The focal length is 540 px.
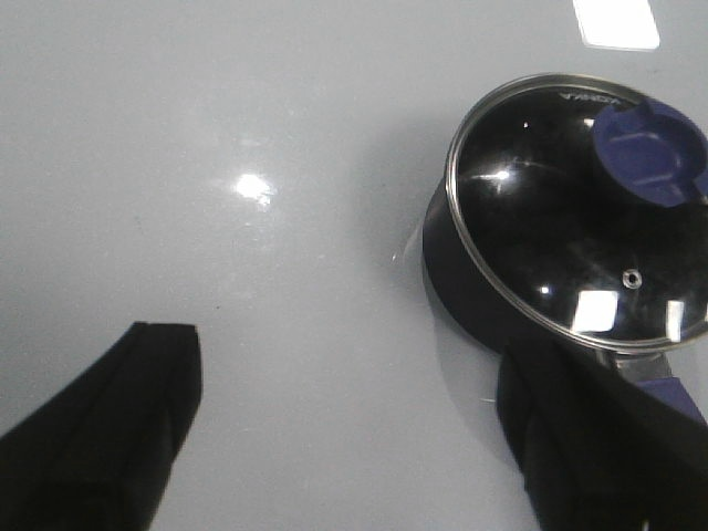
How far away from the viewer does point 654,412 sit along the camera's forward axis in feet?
0.25

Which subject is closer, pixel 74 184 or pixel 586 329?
pixel 586 329

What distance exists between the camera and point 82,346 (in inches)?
12.72

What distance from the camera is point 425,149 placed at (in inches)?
16.07

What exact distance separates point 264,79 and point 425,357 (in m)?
0.24

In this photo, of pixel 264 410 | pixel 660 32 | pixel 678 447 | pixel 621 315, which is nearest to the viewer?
pixel 678 447

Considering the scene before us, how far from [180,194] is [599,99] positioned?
0.894 feet

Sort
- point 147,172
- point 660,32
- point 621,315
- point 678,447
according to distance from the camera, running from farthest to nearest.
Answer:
point 660,32
point 147,172
point 621,315
point 678,447

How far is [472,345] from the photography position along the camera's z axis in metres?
0.35

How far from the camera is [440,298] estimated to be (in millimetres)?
355

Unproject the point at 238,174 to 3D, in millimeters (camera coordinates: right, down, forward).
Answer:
(-82, -47, 381)

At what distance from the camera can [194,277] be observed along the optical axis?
13.70 inches

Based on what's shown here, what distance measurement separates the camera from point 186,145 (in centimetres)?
38.4

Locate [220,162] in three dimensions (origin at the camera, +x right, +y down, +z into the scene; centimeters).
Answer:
(-9.5, -5.5, 38.3)

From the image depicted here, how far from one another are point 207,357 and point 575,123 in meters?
0.26

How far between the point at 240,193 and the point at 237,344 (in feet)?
0.35

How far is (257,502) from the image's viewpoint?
303 mm

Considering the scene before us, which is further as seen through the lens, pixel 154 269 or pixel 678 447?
pixel 154 269

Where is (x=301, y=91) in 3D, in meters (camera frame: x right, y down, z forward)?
(-0.041, -0.114, 0.416)

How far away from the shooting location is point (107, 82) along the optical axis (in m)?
0.40

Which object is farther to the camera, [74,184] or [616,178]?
[74,184]

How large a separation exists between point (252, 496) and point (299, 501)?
0.085 ft

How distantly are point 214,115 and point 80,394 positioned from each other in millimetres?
342
